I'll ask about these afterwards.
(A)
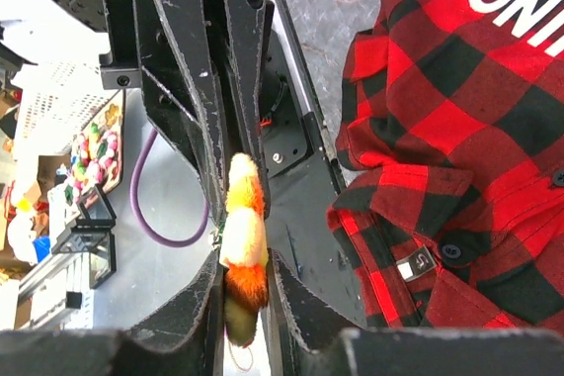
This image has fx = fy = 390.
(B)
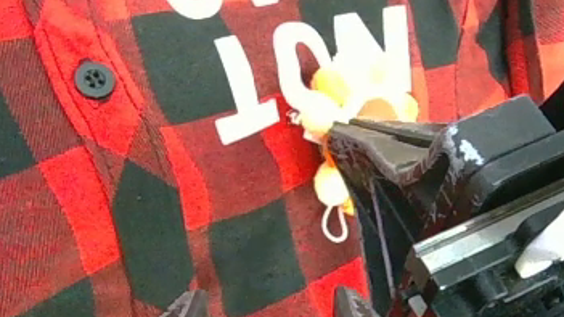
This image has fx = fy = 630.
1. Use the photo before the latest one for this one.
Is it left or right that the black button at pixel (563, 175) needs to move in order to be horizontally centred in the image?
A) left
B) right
A
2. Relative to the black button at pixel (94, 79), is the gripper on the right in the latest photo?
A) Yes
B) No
A
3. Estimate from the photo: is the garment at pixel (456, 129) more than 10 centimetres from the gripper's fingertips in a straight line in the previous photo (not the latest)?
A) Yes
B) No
A
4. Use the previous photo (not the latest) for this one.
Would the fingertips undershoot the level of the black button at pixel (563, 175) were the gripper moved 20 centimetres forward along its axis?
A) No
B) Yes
A
